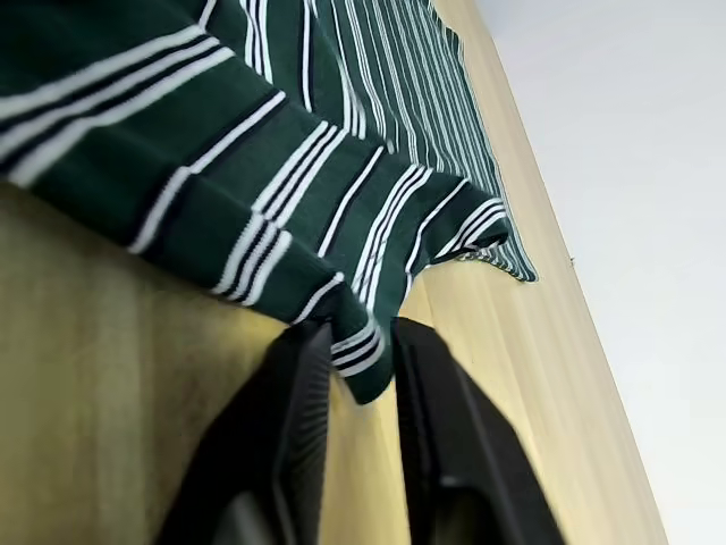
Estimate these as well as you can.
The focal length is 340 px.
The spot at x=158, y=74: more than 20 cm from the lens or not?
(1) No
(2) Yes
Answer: 1
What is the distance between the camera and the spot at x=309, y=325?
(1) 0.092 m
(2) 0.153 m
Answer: 1
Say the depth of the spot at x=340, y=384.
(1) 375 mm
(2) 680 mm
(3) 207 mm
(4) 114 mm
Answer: 4
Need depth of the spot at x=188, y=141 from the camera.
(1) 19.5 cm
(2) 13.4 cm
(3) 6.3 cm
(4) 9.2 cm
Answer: 4
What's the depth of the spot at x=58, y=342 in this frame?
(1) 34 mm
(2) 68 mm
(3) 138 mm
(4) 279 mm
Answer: 2
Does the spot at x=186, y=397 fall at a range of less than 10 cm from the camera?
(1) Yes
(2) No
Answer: 1
